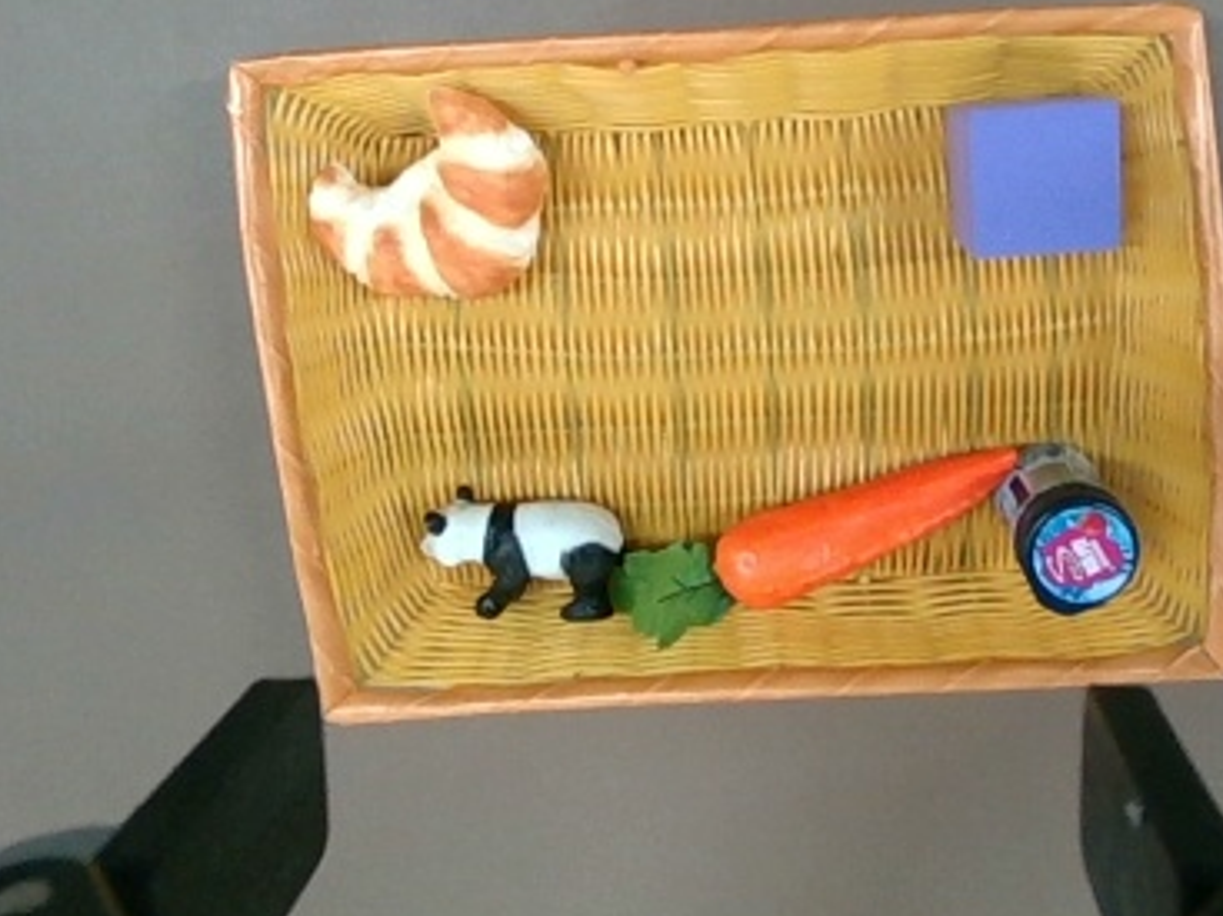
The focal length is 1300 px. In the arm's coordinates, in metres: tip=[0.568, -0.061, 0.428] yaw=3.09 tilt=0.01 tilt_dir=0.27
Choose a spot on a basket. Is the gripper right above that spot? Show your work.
Basket: at (754, 324)
Spot straight below the gripper: (771, 324)
Error right in the picture ≈ -0.007 m
Error up in the picture ≈ 0.000 m
Picture right, in the arm's axes = (cos(yaw), sin(yaw)) = (cos(3.09), sin(3.09)) = (-0.999, 0.052)
Picture up, in the arm's axes = (-sin(yaw), cos(yaw)) = (-0.052, -0.999)
Move = error right × picture right + error up × picture up = -0.007 × (-0.999, 0.052) + 0.000 × (-0.052, -0.999) = (0.007, 0.000) m
New position = tip + move = (0.568, -0.061) + (0.007, 0.000) = (0.575, -0.061) m
Distance to move = √(0.007² + 0.000²) = 0.007 m
Lined up (within 0.02 m)? 0.007 < 0.02, so yes
